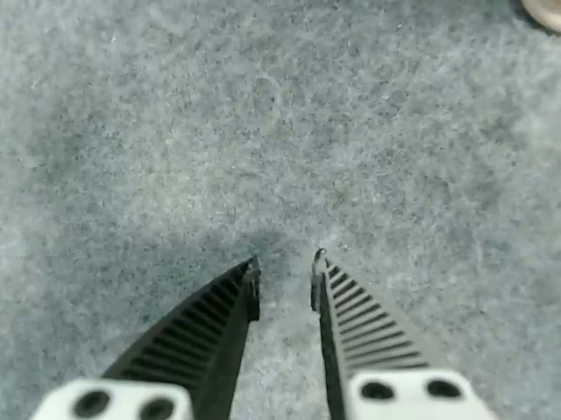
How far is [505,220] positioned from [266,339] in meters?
0.095

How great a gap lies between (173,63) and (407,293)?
0.412 ft

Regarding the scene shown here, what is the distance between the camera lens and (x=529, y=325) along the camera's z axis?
132mm

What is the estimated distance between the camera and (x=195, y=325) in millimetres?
98

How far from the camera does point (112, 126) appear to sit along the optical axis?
0.165 m

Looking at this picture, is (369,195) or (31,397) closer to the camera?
(369,195)

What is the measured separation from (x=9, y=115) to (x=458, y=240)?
194 millimetres

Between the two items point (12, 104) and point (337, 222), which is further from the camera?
point (12, 104)

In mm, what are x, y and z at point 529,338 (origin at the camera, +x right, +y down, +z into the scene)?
(83, 43, 133)

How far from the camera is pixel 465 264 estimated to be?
136mm

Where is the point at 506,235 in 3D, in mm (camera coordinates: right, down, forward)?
(76, 9, 133)

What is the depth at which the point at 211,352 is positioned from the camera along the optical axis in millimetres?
90

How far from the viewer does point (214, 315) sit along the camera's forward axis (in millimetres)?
103

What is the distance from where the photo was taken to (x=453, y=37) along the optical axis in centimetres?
13.5

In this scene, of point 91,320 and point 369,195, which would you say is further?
point 91,320

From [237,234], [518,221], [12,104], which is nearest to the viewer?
[518,221]

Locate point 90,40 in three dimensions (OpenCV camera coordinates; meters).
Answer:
(-0.079, -0.071, 0.166)

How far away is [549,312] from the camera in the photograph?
0.131 meters

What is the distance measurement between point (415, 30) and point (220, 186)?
0.090 metres

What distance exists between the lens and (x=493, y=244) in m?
0.134

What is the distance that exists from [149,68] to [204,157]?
4.3 cm

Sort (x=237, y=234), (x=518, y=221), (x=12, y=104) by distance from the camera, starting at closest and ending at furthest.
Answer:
1. (x=518, y=221)
2. (x=237, y=234)
3. (x=12, y=104)
